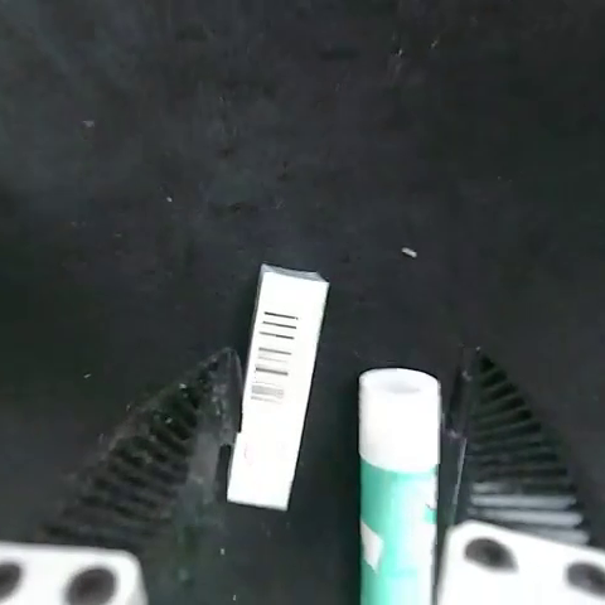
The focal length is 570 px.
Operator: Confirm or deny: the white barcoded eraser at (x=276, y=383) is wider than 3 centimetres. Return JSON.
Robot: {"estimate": false}
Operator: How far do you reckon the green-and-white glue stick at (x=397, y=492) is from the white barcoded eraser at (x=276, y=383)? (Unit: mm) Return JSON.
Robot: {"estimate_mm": 39}
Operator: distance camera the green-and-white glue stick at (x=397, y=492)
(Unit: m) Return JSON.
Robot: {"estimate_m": 0.136}
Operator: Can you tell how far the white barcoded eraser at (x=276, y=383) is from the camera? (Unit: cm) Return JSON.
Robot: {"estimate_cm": 13.5}
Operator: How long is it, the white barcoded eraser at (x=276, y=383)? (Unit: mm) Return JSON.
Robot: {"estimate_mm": 60}
